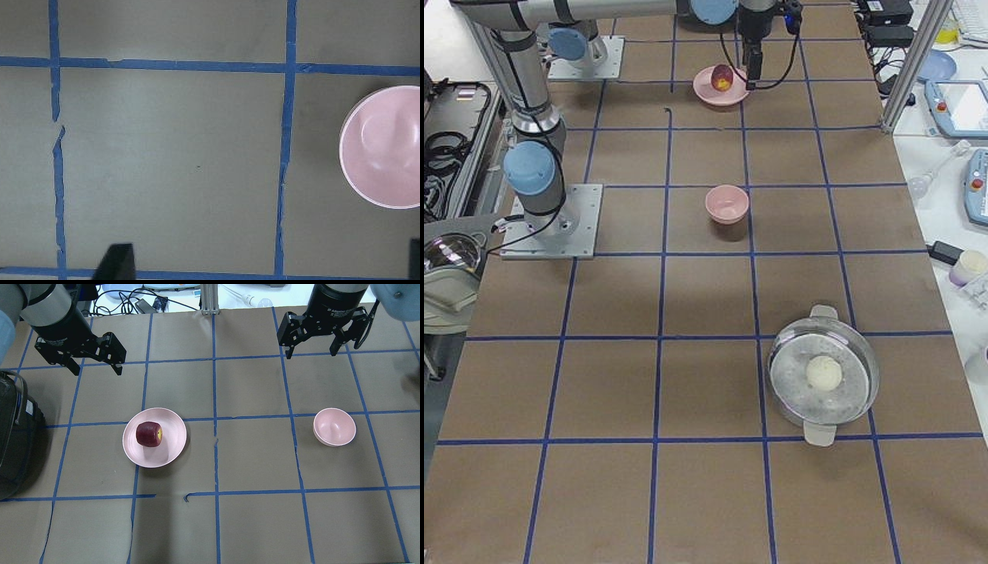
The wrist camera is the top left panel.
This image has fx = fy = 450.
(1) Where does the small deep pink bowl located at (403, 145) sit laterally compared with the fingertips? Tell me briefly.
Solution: About 0.162 m right, I think.
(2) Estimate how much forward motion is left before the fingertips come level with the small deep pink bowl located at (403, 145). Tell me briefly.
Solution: 0.312 m ahead.
